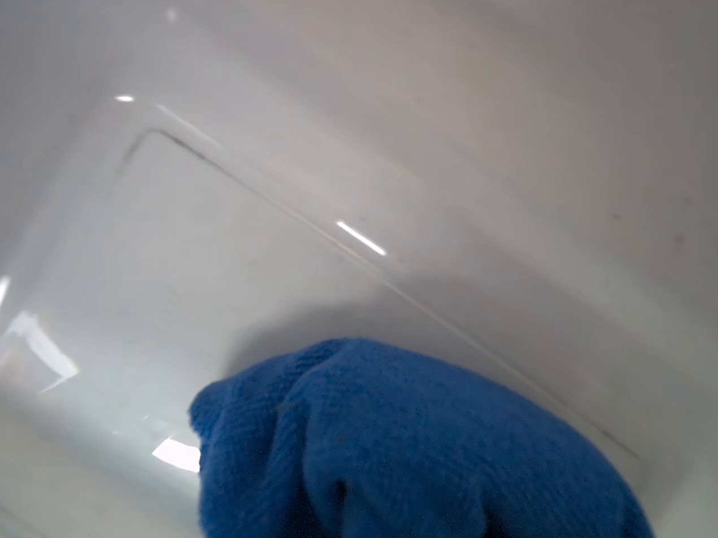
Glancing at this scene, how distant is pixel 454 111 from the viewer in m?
0.09

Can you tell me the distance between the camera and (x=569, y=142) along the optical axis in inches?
3.42

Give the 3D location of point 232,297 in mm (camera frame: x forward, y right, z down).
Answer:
(95, -30, 7)

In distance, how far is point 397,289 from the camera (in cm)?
9.2

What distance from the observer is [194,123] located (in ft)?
0.30

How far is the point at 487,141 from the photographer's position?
0.09 meters

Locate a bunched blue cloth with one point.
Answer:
(408,448)

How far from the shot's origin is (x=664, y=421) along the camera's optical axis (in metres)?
0.09

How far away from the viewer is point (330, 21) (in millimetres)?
89

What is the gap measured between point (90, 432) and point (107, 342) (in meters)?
0.02

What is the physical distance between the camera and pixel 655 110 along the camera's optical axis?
0.09 metres

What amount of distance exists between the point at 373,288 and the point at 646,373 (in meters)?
0.07

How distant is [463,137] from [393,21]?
29 millimetres

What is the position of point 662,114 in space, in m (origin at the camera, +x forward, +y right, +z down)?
(0.085, 0.072, -0.034)

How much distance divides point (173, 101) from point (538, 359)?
10.4 centimetres
